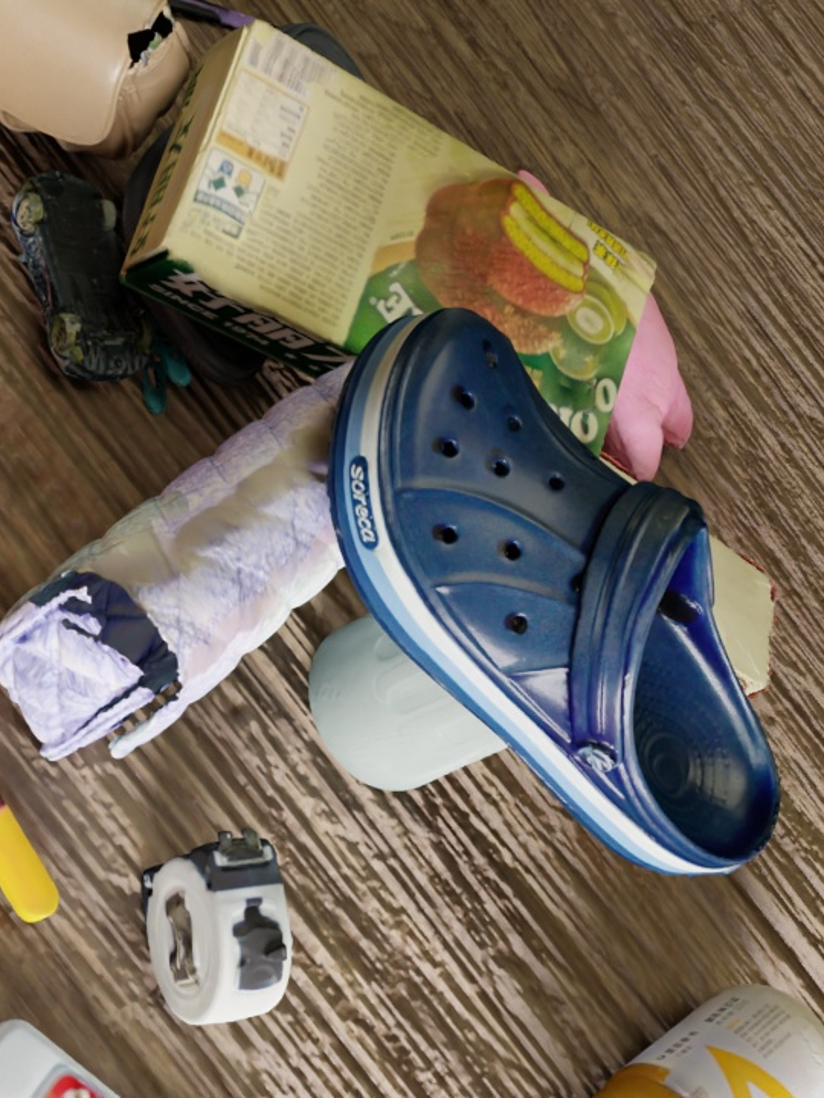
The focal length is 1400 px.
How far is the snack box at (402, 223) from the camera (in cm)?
64.3
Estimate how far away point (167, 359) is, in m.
0.66
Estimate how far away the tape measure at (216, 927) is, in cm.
53.8
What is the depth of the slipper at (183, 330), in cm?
70.7
